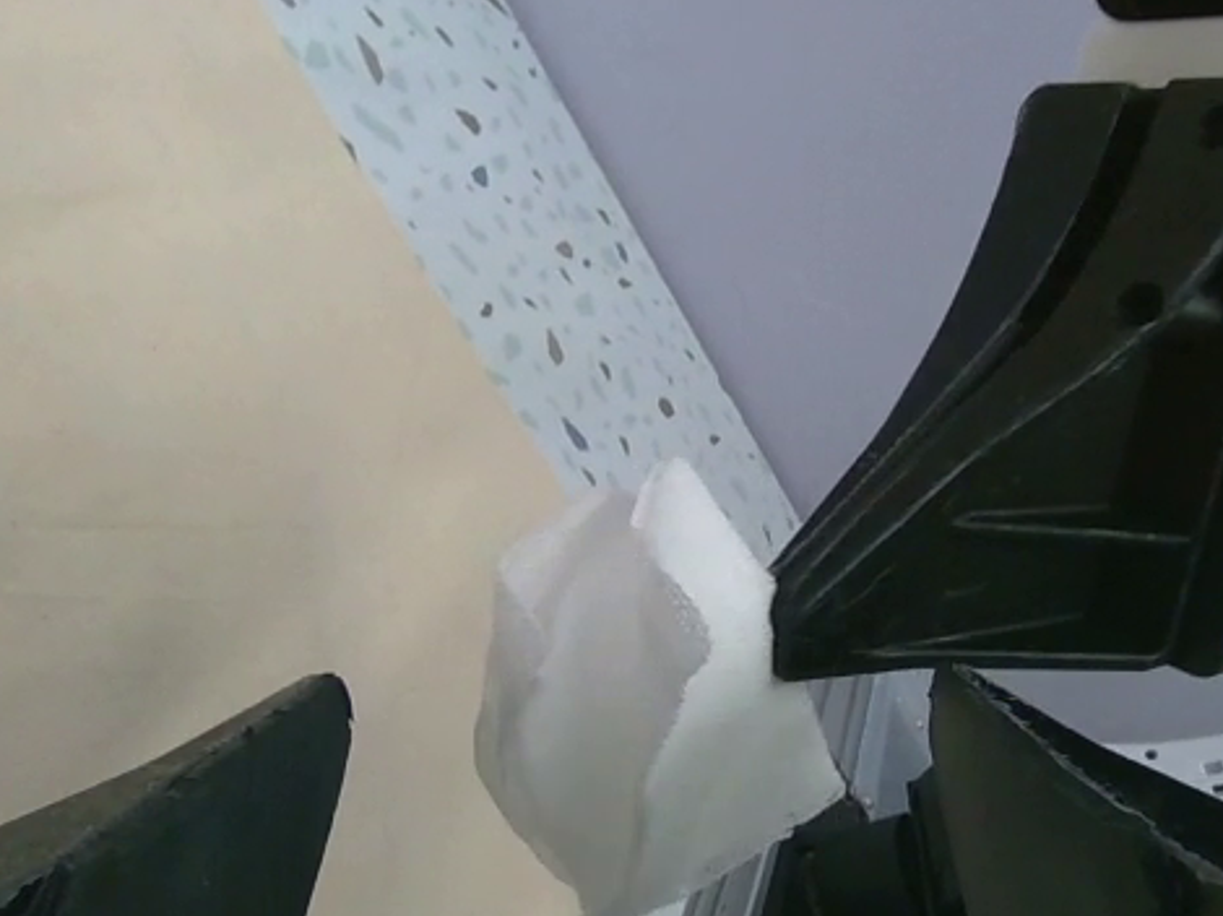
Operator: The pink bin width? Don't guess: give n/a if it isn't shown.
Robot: n/a
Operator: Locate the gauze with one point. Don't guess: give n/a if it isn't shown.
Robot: [625, 722]
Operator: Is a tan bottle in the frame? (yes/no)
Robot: no
